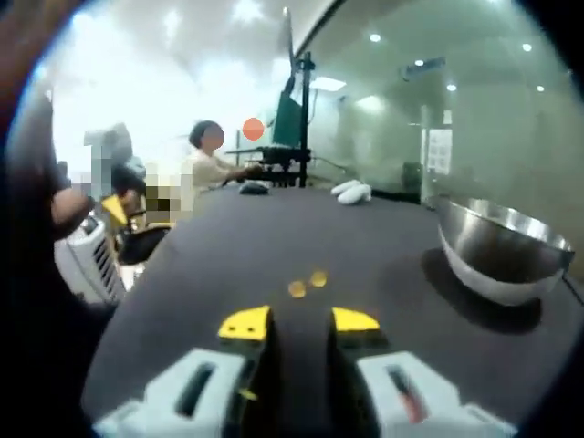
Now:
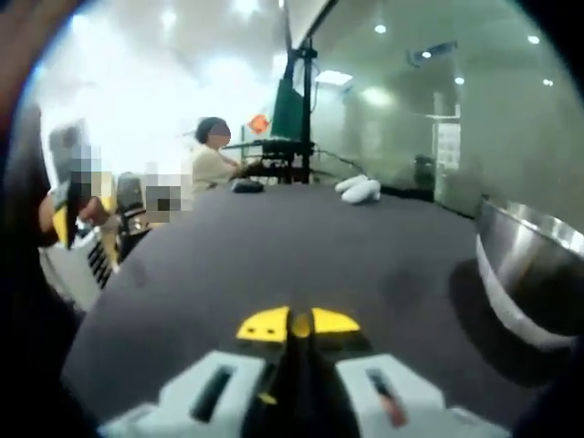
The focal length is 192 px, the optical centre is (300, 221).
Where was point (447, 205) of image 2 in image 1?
[433, 207]
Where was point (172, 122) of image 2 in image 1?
[168, 125]
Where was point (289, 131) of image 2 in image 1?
[288, 139]
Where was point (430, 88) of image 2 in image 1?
[420, 99]
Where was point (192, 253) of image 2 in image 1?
[218, 242]
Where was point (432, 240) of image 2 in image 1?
[414, 234]
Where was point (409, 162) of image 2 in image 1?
[398, 168]
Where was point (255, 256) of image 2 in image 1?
[272, 244]
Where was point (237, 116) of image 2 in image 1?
[230, 119]
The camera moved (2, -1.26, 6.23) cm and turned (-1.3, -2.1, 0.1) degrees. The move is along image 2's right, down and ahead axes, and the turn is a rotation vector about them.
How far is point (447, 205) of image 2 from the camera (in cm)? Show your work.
Match in image 1: (433, 207)
Lens distortion: too large to triangulate
Depth by eye ~ 47.9 cm
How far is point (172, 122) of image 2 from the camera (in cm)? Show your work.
Match in image 1: (168, 125)
Lens distortion: too large to triangulate
Depth by eye ~ 282.3 cm
